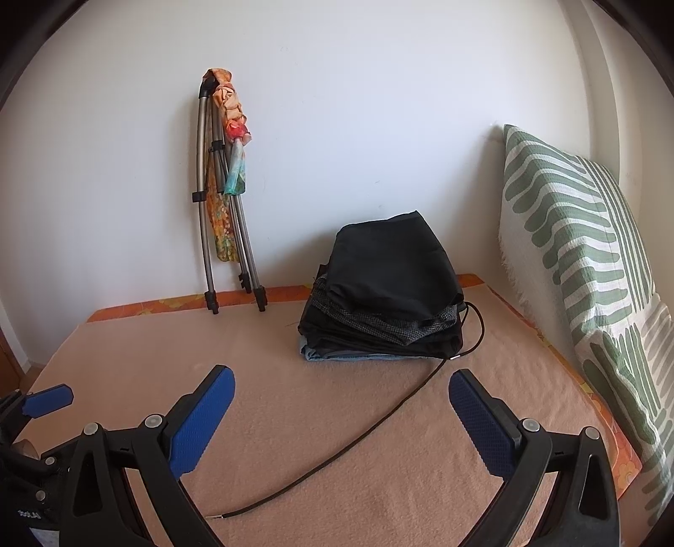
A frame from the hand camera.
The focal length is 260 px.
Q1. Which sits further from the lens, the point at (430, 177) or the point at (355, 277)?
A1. The point at (430, 177)

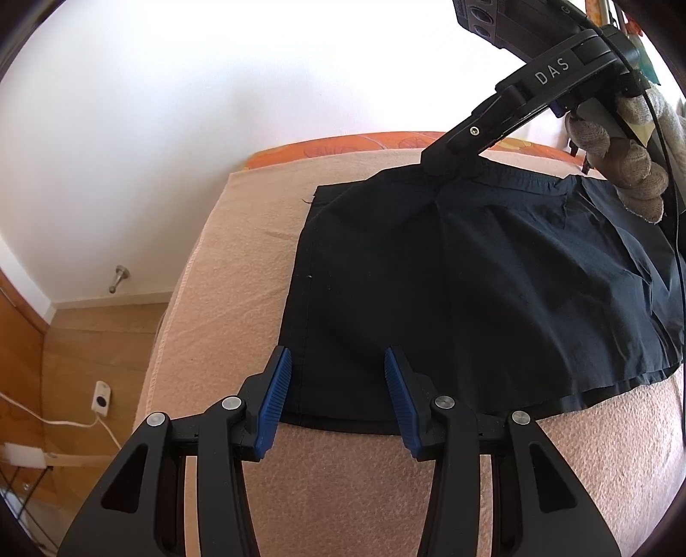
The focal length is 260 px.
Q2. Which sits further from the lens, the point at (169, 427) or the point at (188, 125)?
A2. The point at (188, 125)

